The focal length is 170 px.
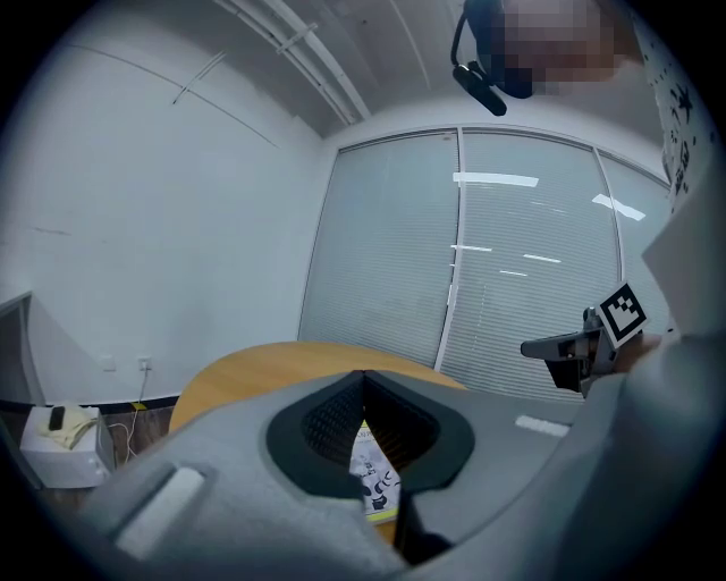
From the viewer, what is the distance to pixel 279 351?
703mm

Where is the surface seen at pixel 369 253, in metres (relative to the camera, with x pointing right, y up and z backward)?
(0.053, 0.248, -1.170)

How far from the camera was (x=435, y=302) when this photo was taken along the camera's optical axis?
93.8 cm

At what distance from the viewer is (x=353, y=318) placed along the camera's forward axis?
117.0 cm

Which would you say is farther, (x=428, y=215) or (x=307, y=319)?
(x=307, y=319)

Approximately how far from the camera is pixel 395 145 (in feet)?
3.848

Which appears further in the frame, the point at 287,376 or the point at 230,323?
the point at 230,323

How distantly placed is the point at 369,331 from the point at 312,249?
32.99 inches

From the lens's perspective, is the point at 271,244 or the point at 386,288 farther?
the point at 271,244

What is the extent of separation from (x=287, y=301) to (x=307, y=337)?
373mm

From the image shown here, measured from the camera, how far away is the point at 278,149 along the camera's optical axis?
118.9 cm

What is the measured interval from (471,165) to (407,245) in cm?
72.8

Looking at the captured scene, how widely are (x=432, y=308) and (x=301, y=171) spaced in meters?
1.674

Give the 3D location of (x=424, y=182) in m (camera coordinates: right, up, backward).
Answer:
(0.437, 0.742, -1.034)

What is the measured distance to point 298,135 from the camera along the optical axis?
1.323m

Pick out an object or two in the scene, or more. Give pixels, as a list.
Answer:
- book (374, 483)

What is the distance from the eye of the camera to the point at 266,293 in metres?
1.298

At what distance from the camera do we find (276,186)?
125.5 centimetres
